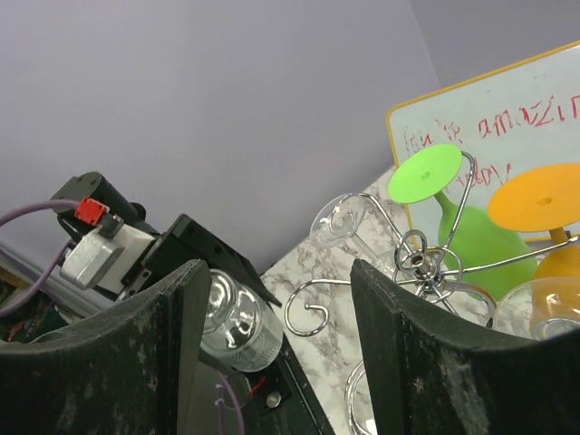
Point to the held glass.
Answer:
[237,324]

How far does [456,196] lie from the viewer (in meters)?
0.62

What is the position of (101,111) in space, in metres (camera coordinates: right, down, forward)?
(-0.376, -0.215, 0.693)

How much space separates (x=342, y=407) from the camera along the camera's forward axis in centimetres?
58.2

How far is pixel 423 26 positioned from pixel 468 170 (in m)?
0.46

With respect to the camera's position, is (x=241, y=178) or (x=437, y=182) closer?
(x=437, y=182)

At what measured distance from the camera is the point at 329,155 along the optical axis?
3.006ft

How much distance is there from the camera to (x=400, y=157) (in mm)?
667

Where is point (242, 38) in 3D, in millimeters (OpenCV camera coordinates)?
(-105, -378, 735)

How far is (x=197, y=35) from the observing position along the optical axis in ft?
2.31

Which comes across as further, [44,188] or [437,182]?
[44,188]

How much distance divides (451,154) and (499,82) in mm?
333

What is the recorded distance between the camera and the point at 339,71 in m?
0.84

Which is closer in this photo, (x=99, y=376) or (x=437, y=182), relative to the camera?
(x=99, y=376)

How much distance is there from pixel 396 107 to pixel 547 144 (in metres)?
0.25

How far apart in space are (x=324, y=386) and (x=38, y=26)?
805 mm

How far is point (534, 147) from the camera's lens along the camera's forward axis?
543mm

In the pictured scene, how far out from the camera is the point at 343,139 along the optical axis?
35.93 inches
